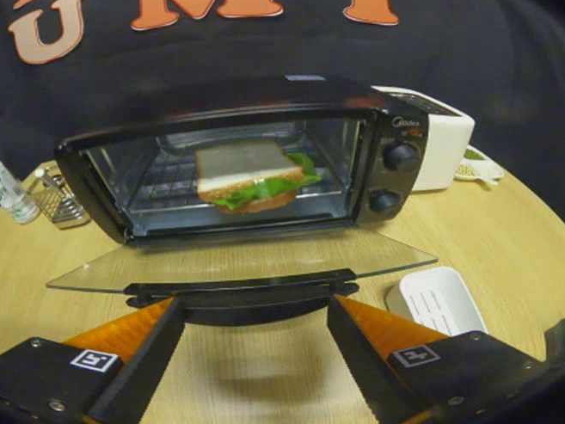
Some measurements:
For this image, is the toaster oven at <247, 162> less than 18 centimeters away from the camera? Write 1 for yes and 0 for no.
0
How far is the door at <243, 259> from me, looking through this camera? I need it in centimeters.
34
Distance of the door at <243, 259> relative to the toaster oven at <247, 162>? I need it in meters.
0.13
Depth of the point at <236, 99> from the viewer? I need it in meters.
0.26
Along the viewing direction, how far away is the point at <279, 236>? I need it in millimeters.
362
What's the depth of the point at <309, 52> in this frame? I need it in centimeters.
54
